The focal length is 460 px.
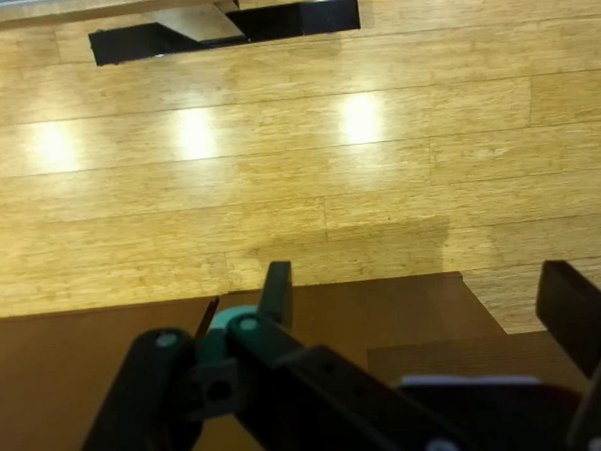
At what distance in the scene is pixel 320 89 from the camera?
3.913 feet

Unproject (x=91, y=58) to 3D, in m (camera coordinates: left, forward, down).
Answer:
(0.513, 1.174, -0.413)

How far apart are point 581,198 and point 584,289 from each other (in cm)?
135.7

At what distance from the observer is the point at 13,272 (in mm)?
1346

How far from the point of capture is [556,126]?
47.94 inches

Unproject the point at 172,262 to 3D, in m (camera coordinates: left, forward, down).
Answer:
(0.361, 1.329, 0.106)

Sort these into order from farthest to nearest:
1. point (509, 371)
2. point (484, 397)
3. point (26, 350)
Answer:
point (26, 350), point (509, 371), point (484, 397)

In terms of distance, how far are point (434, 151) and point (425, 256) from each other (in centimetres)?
30.6

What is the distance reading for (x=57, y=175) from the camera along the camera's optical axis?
126.2cm

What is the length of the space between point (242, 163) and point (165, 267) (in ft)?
1.23

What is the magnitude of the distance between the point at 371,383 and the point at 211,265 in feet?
4.19

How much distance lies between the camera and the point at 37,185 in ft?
4.17

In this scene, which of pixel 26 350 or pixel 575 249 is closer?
pixel 26 350

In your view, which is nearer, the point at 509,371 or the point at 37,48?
the point at 509,371

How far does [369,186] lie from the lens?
126.5cm

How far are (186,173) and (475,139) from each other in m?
0.79

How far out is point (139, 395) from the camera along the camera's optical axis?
9.3 centimetres

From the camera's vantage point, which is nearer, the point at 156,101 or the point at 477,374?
the point at 477,374

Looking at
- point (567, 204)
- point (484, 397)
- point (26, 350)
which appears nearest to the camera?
point (484, 397)

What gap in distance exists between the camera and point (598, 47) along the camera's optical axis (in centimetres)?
116.4

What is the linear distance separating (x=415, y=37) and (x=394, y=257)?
59.6cm

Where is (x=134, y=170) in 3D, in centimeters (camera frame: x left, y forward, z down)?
(44.0, 125.4, -14.6)

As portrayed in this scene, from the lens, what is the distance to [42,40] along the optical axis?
45.93 inches
